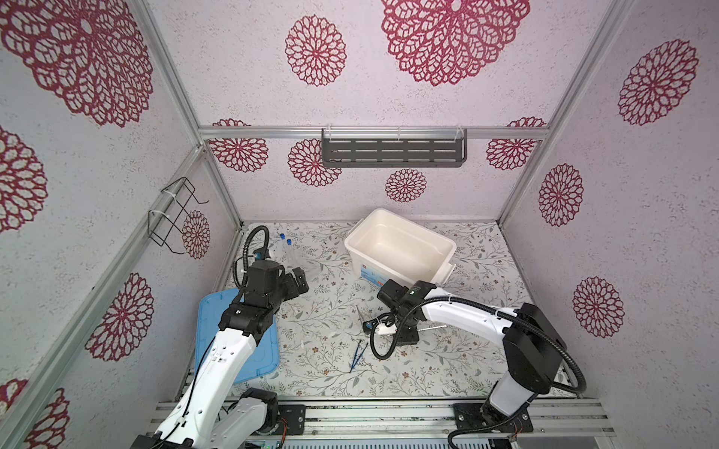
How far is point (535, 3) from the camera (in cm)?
70.8
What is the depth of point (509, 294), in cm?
100.4
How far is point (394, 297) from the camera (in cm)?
68.8
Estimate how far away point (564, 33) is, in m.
0.75
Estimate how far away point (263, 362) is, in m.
0.85
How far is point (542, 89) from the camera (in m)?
0.86
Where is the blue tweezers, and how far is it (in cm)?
(355, 360), 85.8 cm
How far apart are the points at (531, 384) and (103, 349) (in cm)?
87.2
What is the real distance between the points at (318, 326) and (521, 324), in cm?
61.9
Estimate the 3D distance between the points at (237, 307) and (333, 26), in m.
0.75
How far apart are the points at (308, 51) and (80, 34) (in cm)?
49.0
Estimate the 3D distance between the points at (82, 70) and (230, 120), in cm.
39.7
